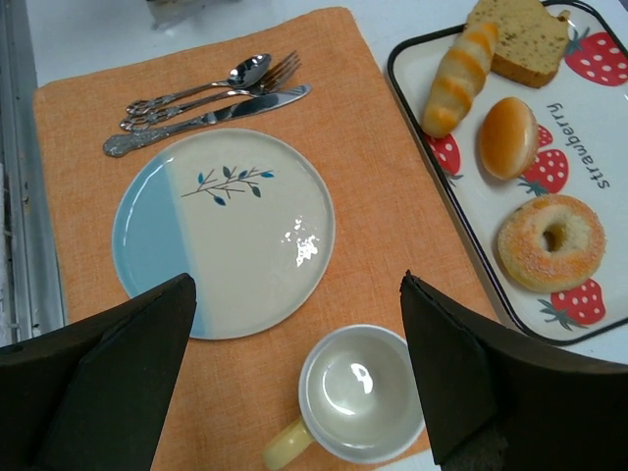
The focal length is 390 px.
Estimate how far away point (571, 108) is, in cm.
41.8
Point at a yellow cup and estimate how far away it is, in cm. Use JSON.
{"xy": [358, 396], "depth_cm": 31.9}
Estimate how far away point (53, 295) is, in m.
0.355
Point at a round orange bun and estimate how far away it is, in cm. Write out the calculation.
Location: (508, 130)
Opposite edges: (505, 180), (510, 97)
Size in the image = √((510 − 505)² + (180 − 97)²) = 83 px
Actual size ≈ 8.2 cm
Depth = focal length × actual size / size in the image = 390 × 8.2 / 83 = 38.5 cm
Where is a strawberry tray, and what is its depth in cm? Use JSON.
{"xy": [581, 110], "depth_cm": 41.7}
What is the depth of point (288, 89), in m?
0.416
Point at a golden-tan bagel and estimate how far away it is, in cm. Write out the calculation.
Location: (559, 267)
Opposite edges: (505, 267), (598, 221)
Size in the image = √((598 − 505)² + (267 − 221)²) = 104 px
Actual size ≈ 9.2 cm
Depth = focal length × actual size / size in the image = 390 × 9.2 / 104 = 34.5 cm
